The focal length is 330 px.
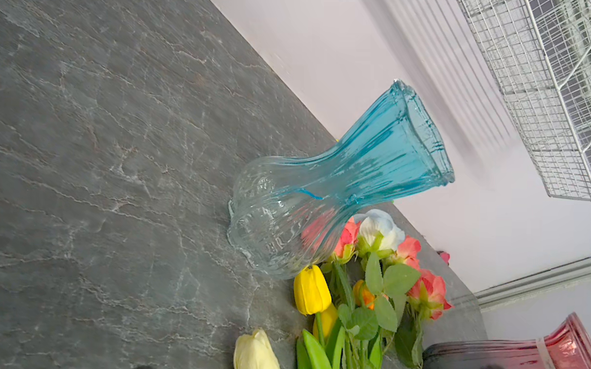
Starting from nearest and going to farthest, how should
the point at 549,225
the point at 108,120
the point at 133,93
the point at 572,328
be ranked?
1. the point at 108,120
2. the point at 133,93
3. the point at 572,328
4. the point at 549,225

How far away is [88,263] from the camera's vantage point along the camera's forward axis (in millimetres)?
222

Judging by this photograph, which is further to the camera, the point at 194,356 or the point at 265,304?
the point at 265,304

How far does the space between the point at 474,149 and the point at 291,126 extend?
382 mm

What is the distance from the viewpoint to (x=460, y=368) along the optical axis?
445mm

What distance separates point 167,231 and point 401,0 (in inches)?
17.68

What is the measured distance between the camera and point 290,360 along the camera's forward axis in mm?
310

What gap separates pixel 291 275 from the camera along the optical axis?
315mm

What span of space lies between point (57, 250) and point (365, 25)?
48.2 centimetres

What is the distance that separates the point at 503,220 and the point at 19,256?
840 millimetres

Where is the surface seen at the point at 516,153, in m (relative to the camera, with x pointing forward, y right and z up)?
(0.628, 0.437, 0.056)

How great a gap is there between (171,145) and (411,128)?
217 millimetres

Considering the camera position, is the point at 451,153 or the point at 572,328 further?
the point at 451,153

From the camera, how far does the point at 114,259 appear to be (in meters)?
0.234

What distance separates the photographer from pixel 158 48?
1.179 feet

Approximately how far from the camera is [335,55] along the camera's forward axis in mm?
551

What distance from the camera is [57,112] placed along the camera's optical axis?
25.1 centimetres

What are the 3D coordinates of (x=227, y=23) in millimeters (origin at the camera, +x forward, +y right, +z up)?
(494, -97, 219)

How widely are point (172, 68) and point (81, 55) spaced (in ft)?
0.293

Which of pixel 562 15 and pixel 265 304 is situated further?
pixel 562 15

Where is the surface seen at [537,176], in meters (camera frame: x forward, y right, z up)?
(0.656, 0.503, 0.014)

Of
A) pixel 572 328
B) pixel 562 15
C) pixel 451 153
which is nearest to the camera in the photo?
pixel 572 328

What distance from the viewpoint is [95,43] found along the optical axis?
0.304 metres
